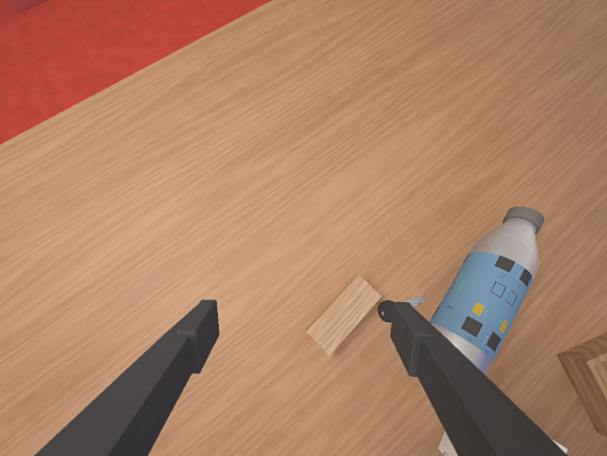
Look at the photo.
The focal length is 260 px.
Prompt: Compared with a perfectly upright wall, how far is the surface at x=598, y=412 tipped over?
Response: 0°

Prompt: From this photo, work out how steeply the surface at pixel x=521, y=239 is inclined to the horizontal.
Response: 29°

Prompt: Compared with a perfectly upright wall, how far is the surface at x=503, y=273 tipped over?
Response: 69°

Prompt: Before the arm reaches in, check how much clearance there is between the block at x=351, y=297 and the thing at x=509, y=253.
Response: 1.9 inches

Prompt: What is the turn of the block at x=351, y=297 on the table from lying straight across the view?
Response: 45°

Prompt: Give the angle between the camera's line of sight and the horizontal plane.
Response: 76°

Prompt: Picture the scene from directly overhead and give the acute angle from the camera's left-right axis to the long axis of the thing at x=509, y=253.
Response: 54°

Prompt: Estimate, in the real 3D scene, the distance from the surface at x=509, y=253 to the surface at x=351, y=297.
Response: 5.7 inches

